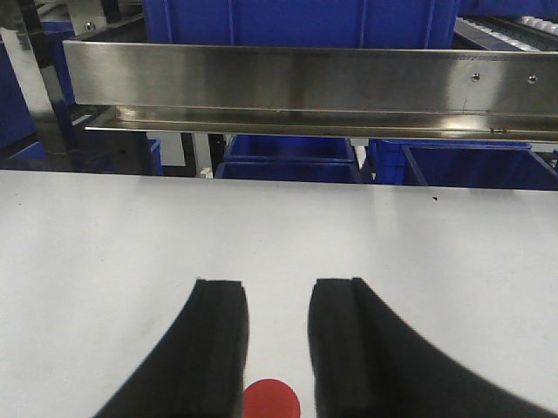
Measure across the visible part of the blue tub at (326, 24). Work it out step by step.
Actual size ≈ 32.6 cm
Endpoints: (146, 24), (454, 24)
Size in the image = 454 - 146 = 308 px
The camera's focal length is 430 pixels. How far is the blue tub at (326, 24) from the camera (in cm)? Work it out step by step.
Depth = focal length × actual size / size in the image = 430 × 32.6 / 308 = 45.5 cm
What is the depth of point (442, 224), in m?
0.49
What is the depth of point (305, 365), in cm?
35.3
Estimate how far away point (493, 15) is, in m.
0.91
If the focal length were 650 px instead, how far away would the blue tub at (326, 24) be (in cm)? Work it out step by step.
Depth = focal length × actual size / size in the image = 650 × 32.6 / 308 = 68.8 cm
